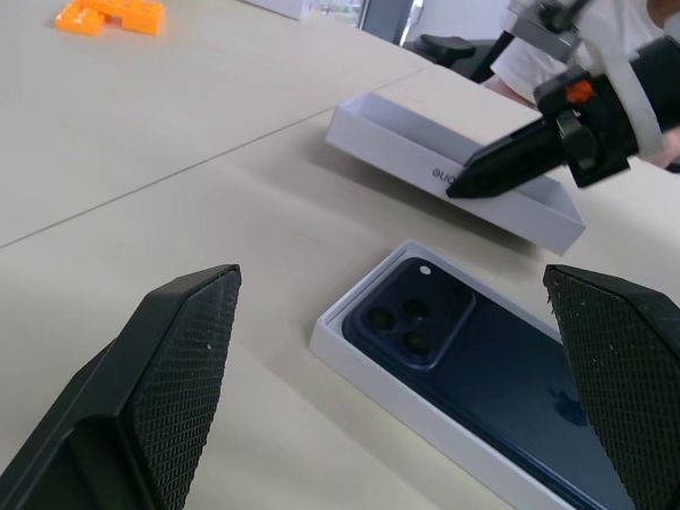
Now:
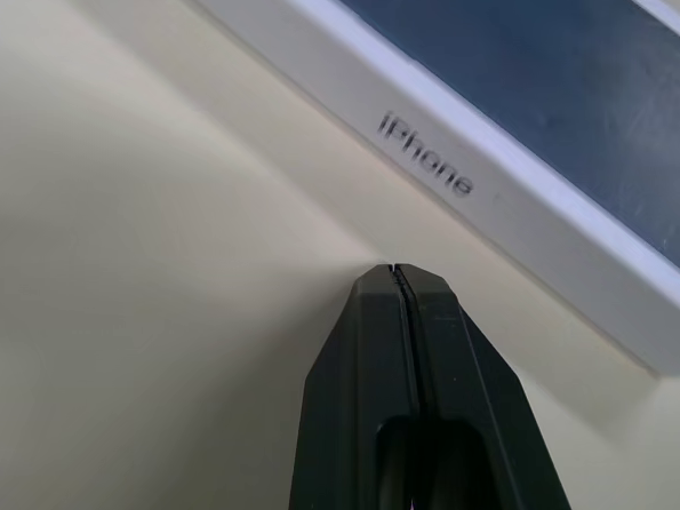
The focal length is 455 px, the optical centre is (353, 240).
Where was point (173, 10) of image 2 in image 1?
[298, 381]
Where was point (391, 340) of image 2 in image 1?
on the gripper
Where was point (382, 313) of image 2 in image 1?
on the gripper
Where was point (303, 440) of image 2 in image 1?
on the gripper
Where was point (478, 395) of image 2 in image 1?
on the gripper
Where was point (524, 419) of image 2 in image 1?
on the gripper
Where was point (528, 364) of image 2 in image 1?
out of view
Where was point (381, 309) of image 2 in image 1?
on the gripper
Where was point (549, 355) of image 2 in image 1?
out of view
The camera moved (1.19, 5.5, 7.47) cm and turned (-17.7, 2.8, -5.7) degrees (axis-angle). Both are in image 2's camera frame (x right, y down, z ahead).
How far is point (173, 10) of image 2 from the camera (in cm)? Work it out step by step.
Match in image 1: (298, 381)
Lens distortion: small
With the camera's turn undone = (298, 381) rotated by (17.7, -2.8, 5.7) degrees = (272, 230)
Disparity in y = 230 − 10 = 220 px
Pixels from centre = 230 − 240 = -10 px
Depth = (focal length × move down − pixels from centre × move ahead) ÷ disparity = (455 × 5.5 − (-10) × 7.47) ÷ 220 = (2502.5 − (-74.7)) ÷ 220 = 2577.2 ÷ 220 = 11.7 cm
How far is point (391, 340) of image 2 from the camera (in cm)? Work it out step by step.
Match in image 1: it moves with the camera, so can't triangulate
Estimated depth ≈ 6.7 cm
